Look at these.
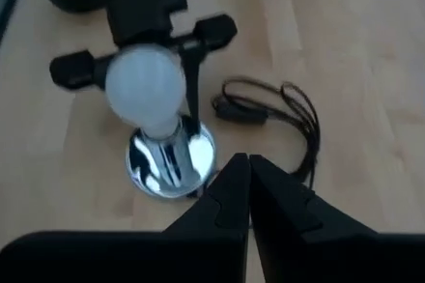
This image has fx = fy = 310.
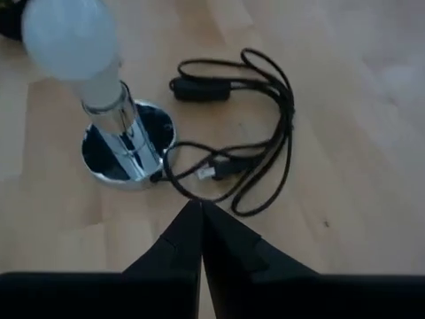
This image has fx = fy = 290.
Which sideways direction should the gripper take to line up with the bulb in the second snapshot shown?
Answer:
Left.
